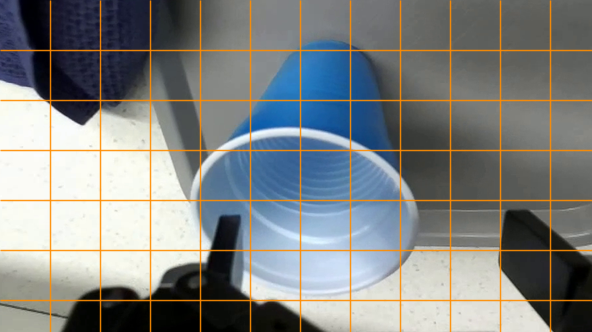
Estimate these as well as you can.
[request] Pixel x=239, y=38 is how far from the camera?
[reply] 11.0 inches.
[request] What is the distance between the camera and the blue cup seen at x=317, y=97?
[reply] It's about 7.5 inches away.
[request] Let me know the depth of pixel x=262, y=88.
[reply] Pixel x=262, y=88 sits about 11.6 inches away.
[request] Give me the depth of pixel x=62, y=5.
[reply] The camera is 8.5 inches from pixel x=62, y=5.
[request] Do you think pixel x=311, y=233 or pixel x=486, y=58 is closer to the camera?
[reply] Pixel x=311, y=233, I think.
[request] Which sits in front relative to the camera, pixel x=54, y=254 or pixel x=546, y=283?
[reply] The closer one is pixel x=546, y=283.
